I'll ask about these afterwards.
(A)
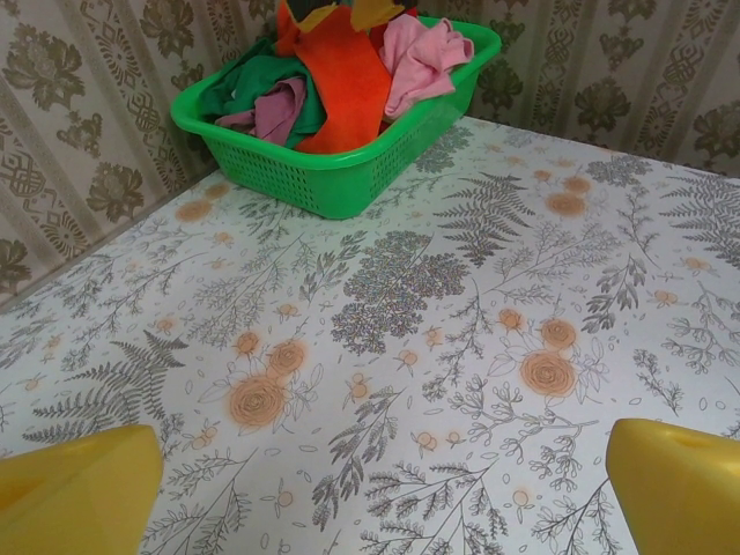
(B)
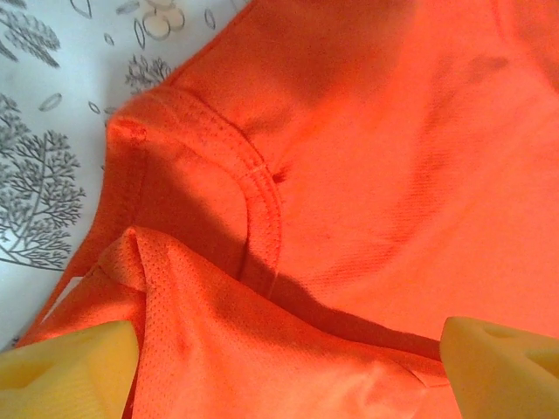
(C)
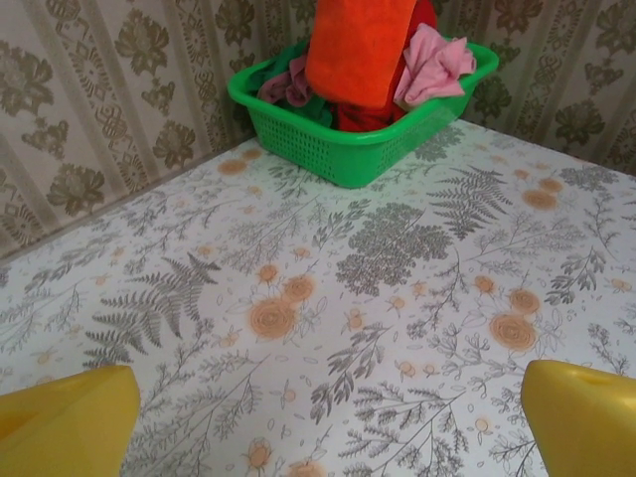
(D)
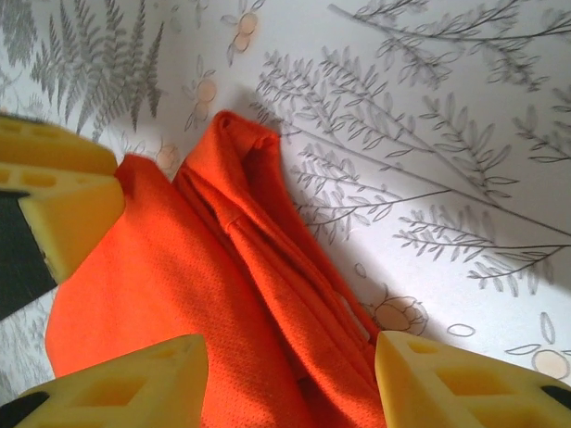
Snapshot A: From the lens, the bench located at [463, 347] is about 0.358 metres away.
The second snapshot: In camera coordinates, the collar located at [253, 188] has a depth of 0.133 metres.
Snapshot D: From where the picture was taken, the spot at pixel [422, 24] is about 0.119 metres away.
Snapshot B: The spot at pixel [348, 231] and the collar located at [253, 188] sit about 0.052 metres from each other.
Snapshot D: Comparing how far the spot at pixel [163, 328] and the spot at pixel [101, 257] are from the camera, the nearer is the spot at pixel [163, 328].
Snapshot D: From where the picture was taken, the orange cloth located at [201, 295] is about 0.131 metres away.
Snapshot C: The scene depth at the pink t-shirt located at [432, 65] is 0.448 metres.
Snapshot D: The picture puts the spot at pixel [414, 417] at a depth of 0.069 metres.
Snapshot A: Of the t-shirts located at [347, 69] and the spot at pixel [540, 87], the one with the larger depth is the spot at pixel [540, 87].
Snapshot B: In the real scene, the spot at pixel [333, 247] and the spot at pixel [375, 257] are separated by 0.023 metres, point to point.
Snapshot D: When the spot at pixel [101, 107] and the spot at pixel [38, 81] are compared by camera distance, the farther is the spot at pixel [38, 81].
